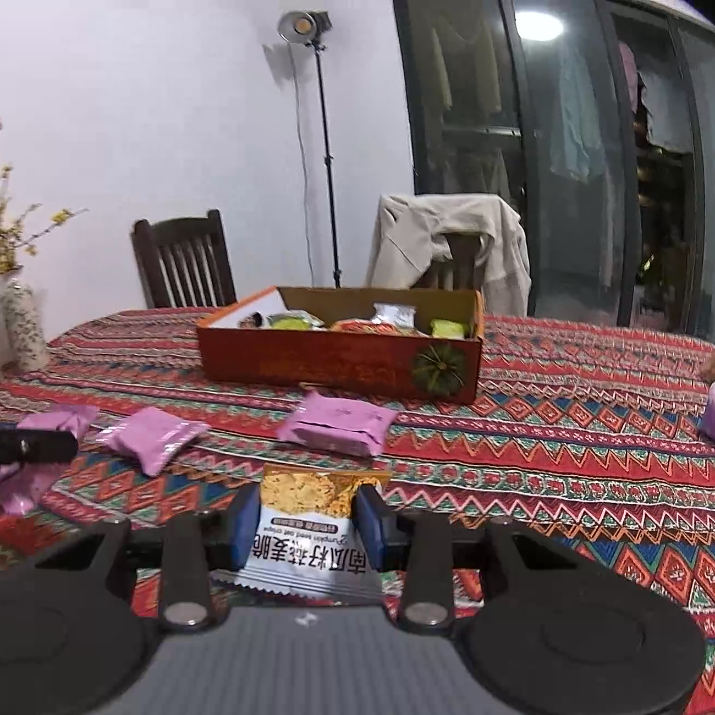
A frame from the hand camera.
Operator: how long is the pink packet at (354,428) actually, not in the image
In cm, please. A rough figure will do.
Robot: 8 cm
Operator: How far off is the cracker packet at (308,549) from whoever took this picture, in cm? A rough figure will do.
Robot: 12 cm
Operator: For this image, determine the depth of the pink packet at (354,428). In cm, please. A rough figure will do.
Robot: 33 cm
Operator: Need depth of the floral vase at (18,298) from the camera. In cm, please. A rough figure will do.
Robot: 56 cm
